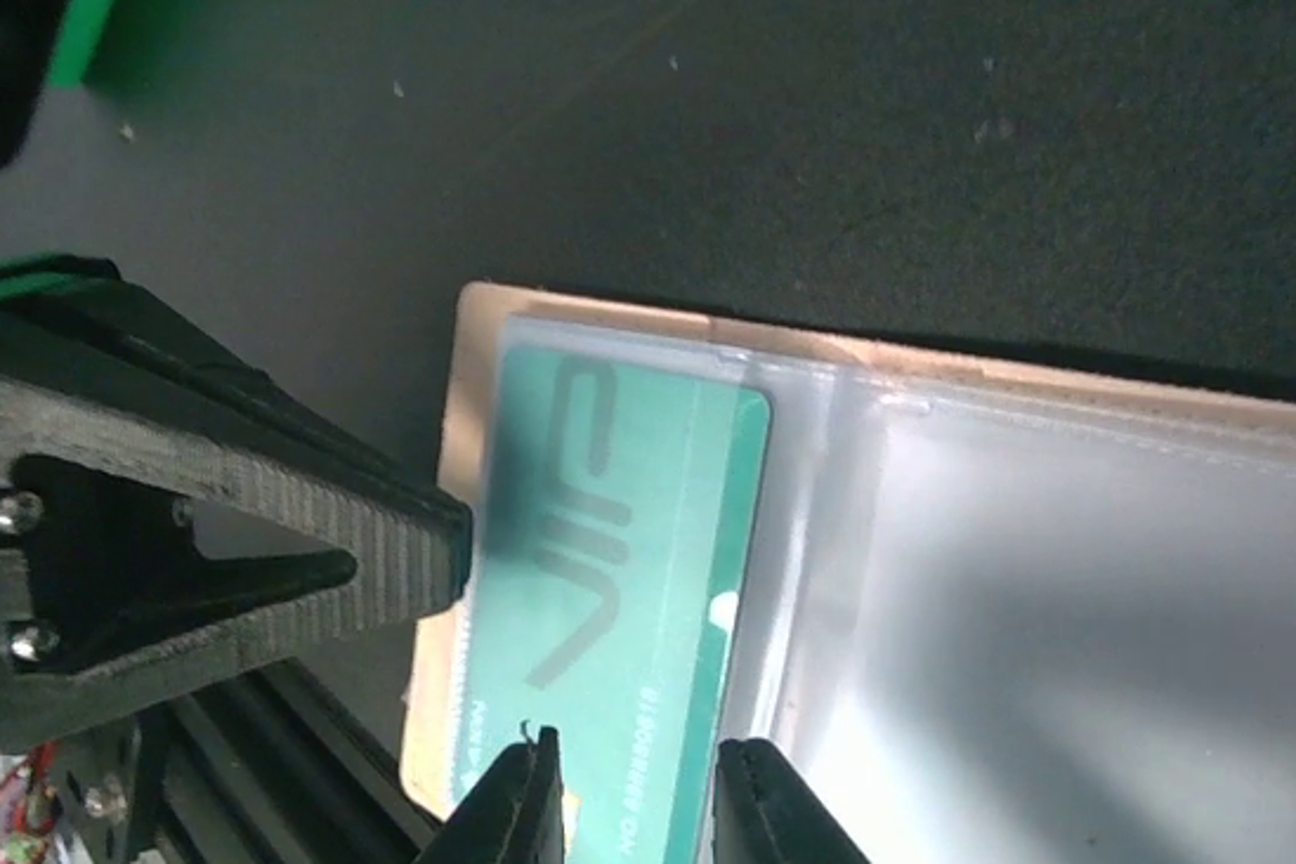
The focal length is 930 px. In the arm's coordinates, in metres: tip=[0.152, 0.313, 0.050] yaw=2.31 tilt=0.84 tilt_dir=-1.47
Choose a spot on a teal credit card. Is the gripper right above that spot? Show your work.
Teal credit card: pixel (624, 475)
Going straight down, the gripper lands at: (817, 720)
Error right in the picture ≈ -0.033 m
Error up in the picture ≈ 0.032 m
Picture right, in the arm's axes = (cos(yaw), sin(yaw)) = (cos(2.31), sin(2.31)) = (-0.674, 0.739)
Picture up, in the arm's axes = (-sin(yaw), cos(yaw)) = (-0.739, -0.674)
Move = error right × picture right + error up × picture up = -0.033 × (-0.674, 0.739) + 0.032 × (-0.739, -0.674) = (-0.001, -0.046) m
Goal = tip + move = (0.152, 0.313) + (-0.001, -0.046) = (0.151, 0.267) m
Distance to move = √((-0.001)² + (-0.046)²) = 0.046 m
Lined up (within 0.02 m)? 0.046 ≥ 0.02, so no
